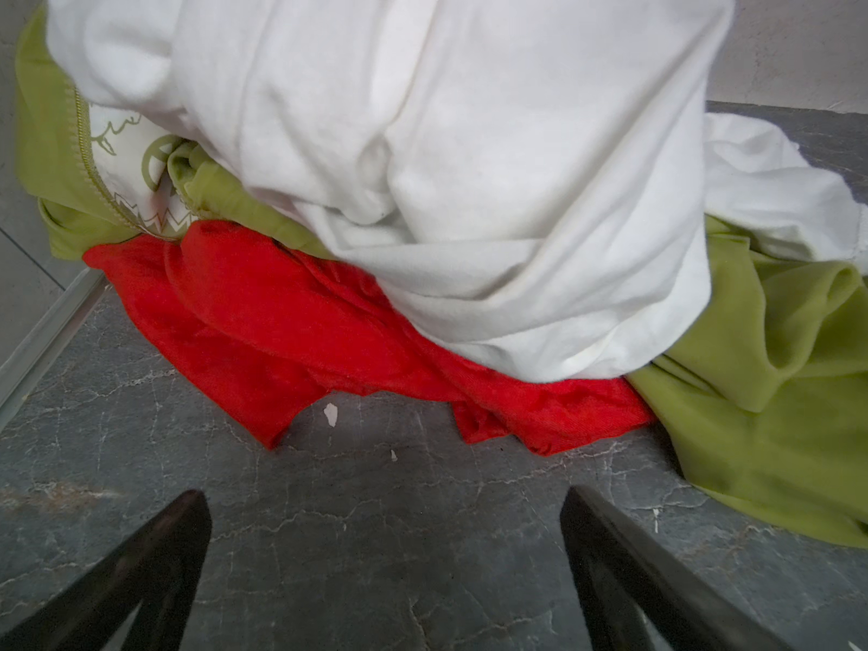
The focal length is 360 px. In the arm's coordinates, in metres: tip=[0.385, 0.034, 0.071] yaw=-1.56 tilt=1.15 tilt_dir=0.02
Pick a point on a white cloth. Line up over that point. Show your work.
White cloth: at (479, 141)
Spot straight below the gripper: (387, 555)
Gap right in the image ~ 0.022 m
Gap up in the image ~ 0.053 m
Image right, in the arm's axes = (cos(yaw), sin(yaw)) = (cos(-1.56), sin(-1.56)) = (0.011, -1.000)
Image up, in the arm's axes = (-sin(yaw), cos(yaw)) = (1.000, 0.011)
Move = gap right * image right + gap up * image up = 0.022 * (0.011, -1.000) + 0.053 * (1.000, 0.011) = (0.053, -0.021) m
Goal = tip + move = (0.385, 0.034) + (0.053, -0.021) = (0.438, 0.013) m
Distance to move = sqrt(0.053**2 + (-0.021)**2) = 0.057 m
Lined up before the move (within 0.02 m)? 0.057 >= 0.02, so no
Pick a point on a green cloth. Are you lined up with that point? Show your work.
Green cloth: at (776, 394)
Spot straight below the gripper: (387, 555)
Gap right in the image ~ 0.129 m
Gap up in the image ~ 0.034 m
Image right, in the arm's axes = (cos(yaw), sin(yaw)) = (cos(-1.56), sin(-1.56)) = (0.011, -1.000)
Image up, in the arm's axes = (-sin(yaw), cos(yaw)) = (1.000, 0.011)
Move = gap right * image right + gap up * image up = 0.129 * (0.011, -1.000) + 0.034 * (1.000, 0.011) = (0.035, -0.129) m
Goal = tip + move = (0.385, 0.034) + (0.035, -0.129) = (0.420, -0.095) m
Distance to move = sqrt(0.035**2 + (-0.129)**2) = 0.134 m
Lined up (within 0.02 m)? 0.134 >= 0.02, so no
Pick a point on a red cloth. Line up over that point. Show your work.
Red cloth: at (273, 324)
Spot straight below the gripper: (387, 555)
Gap right in the image ~ -0.045 m
Gap up in the image ~ 0.072 m
Image right, in the arm's axes = (cos(yaw), sin(yaw)) = (cos(-1.56), sin(-1.56)) = (0.011, -1.000)
Image up, in the arm's axes = (-sin(yaw), cos(yaw)) = (1.000, 0.011)
Move = gap right * image right + gap up * image up = -0.045 * (0.011, -1.000) + 0.072 * (1.000, 0.011) = (0.072, 0.046) m
Goal = tip + move = (0.385, 0.034) + (0.072, 0.046) = (0.457, 0.080) m
Distance to move = sqrt(0.072**2 + 0.046**2) = 0.085 m
Lined up before the move (within 0.02 m)? 0.085 >= 0.02, so no
